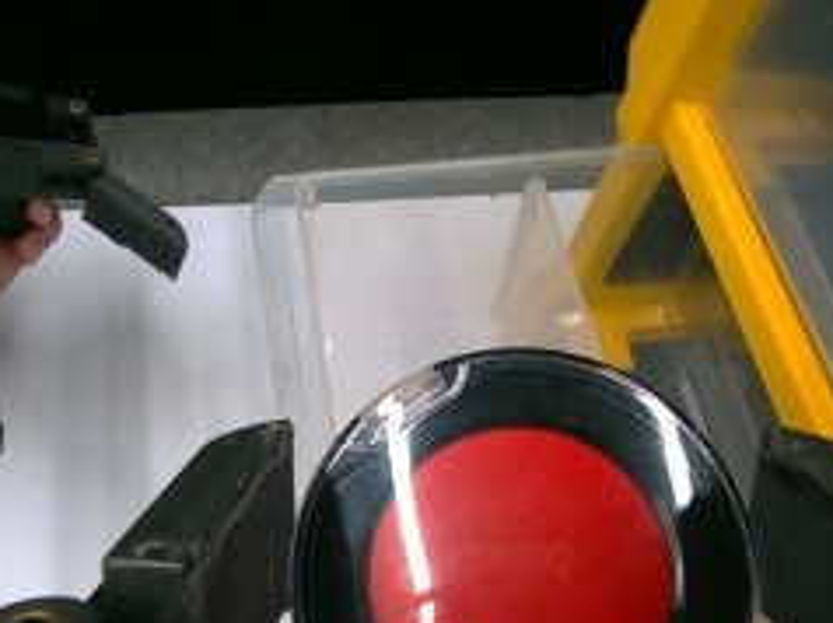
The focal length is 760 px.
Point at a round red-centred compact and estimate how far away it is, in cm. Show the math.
Location: (523, 582)
Opposite edges: (292, 586), (754, 586)
Span in pixels = 754 − 292 = 462 px
Actual span ≈ 5.1 cm
Depth = focal length × actual span / span in pixels = 760 × 5.1 / 462 = 8.4 cm
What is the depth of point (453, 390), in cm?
8.9
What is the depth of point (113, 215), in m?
0.280
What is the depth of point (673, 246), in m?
0.262
